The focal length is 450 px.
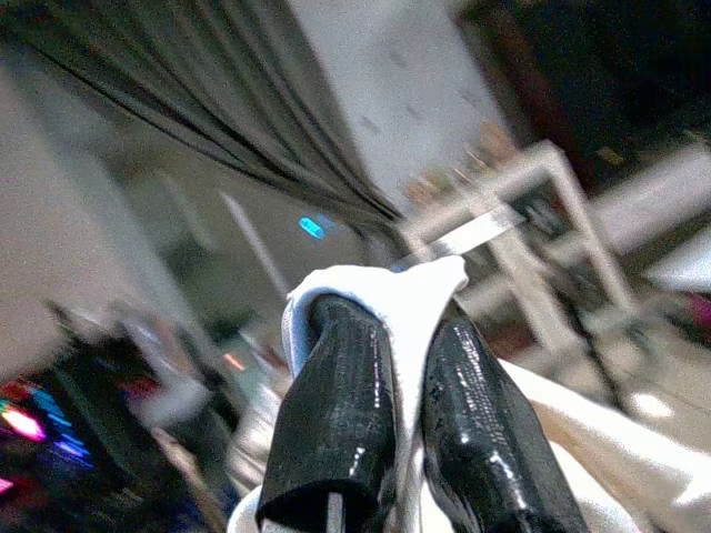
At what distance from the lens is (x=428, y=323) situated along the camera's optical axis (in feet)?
0.25

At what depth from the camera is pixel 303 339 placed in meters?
0.10

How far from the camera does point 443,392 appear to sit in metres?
0.06

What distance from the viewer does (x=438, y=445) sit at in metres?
0.06

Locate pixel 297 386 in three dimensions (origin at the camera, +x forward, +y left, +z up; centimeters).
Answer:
(6.7, 0.9, -1.9)

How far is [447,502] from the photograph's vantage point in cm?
6.3

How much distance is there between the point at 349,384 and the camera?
2.47 inches

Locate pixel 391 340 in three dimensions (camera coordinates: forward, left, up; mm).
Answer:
(75, -6, -13)

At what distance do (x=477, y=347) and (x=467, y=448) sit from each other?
17 millimetres

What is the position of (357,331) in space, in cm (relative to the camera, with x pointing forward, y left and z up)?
(7.2, 0.0, -1.1)

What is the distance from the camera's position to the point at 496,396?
2.47 inches

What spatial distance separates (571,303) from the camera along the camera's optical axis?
935 mm

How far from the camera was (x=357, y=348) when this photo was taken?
0.07 m
